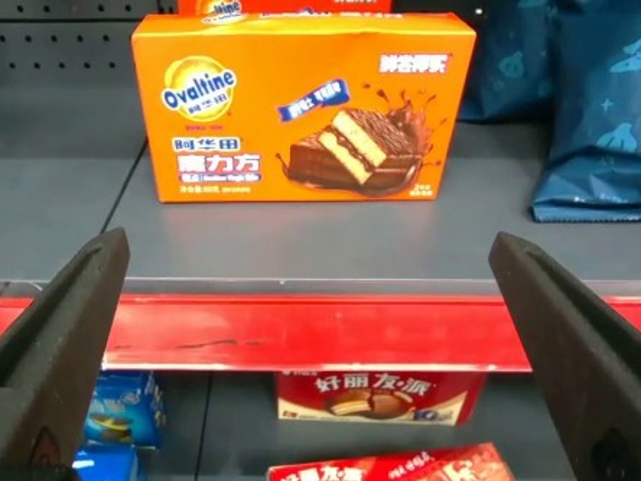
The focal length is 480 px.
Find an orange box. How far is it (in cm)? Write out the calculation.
Location: (305, 107)
Endpoints: (143, 107), (456, 107)
Span in pixels = 456 - 143 = 313 px
Physical span ≈ 18.0 cm
Distance = focal length * physical span / span in pixels = 480 * 18.0 / 313 = 27.6 cm
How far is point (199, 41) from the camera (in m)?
0.245
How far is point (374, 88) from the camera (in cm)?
27.1
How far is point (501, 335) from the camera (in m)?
0.242
